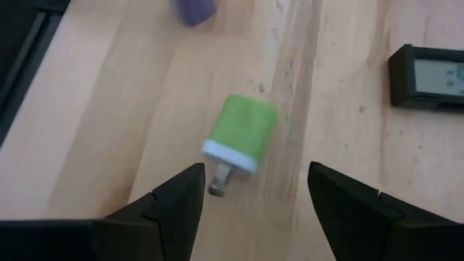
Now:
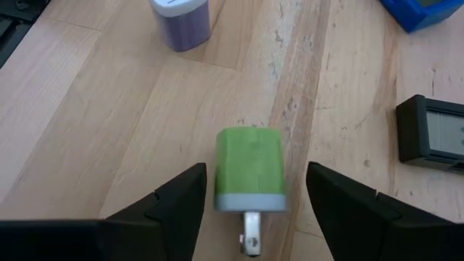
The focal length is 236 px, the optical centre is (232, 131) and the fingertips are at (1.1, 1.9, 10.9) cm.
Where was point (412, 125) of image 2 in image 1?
[401, 71]
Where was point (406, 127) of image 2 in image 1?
[396, 75]
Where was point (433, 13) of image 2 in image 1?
out of view
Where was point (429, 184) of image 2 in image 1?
[418, 124]
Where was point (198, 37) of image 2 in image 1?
[206, 10]
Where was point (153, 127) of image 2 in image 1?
[174, 94]
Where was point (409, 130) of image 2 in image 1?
[399, 77]
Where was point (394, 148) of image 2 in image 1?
[387, 95]
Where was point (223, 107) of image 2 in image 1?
[232, 71]
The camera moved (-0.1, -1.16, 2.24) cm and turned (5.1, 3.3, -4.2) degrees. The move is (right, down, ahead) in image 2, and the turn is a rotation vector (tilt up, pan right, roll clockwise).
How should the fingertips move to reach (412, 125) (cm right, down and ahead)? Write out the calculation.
Match in image 1: (401, 71)
Lens distortion: small
Without the rotation = (401, 71) rotated by (-5.1, -3.3, 4.2) degrees = (382, 106)
Disparity in x = 382 - 412 = -30 px
Pixels from centre = 382 - 232 = 150 px
Depth = (focal length * move right - pixels from centre * move ahead) / disparity = (236 * (-0.1) - 150 * 2.24) / (-30) = (-23.6 - 336) / (-30) = -359.6 / (-30) = 12.0 cm
Right of the camera = (x - centre x) * depth / focal length = (412 - 232) * 12.0 / 236 = 9.2 cm
Down from the camera = (y - centre y) * depth / focal length = (125 - 131) * 12.0 / 236 = -0.3 cm
From the fingertips = (right, down, depth) - fingertips = (9.2, -0.3, 12.0) - (1.1, 1.9, 10.9) = (8.1, -2.2, 1.1) cm
Is that point where the fingertips would close? no
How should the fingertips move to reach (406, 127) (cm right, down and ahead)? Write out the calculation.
Match in image 1: (396, 75)
Lens distortion: small
Without the rotation = (396, 75) rotated by (-5.1, -3.3, 4.2) degrees = (377, 109)
Disparity in x = 377 - 406 = -29 px
Pixels from centre = 377 - 232 = 145 px
Depth = (focal length * move right - pixels from centre * move ahead) / disparity = (236 * (-0.1) - 145 * 2.24) / (-29) = (-23.6 - 324.8) / (-29) = -348.4 / (-29) = 12.0 cm
Right of the camera = (x - centre x) * depth / focal length = (406 - 232) * 12.0 / 236 = 8.8 cm
Down from the camera = (y - centre y) * depth / focal length = (127 - 131) * 12.0 / 236 = -0.2 cm
From the fingertips = (right, down, depth) - fingertips = (8.8, -0.2, 12.0) - (1.1, 1.9, 10.9) = (7.7, -2.1, 1.1) cm
Is that point where the fingertips would close? no
